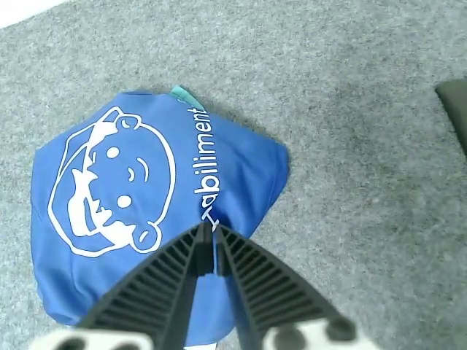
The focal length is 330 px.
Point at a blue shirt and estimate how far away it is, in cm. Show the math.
Location: (110, 196)
Opposite edges: (31, 242), (251, 131)
Apparent size = sqrt((251 - 31)^2 + (242 - 131)^2) = 246 px
Physical size ≈ 22.5 cm
Distance = focal length * physical size / apparent size = 330 * 22.5 / 246 = 30.2 cm
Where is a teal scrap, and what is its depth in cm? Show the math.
Location: (182, 92)
Opposite edges: (172, 88), (202, 105)
Apparent size = sqrt((202 - 172)^2 + (105 - 88)^2) = 34 px
Physical size ≈ 3.7 cm
Distance = focal length * physical size / apparent size = 330 * 3.7 / 34 = 35.9 cm
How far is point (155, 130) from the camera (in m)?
0.28
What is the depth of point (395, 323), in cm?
27.3
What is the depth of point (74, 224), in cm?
28.8
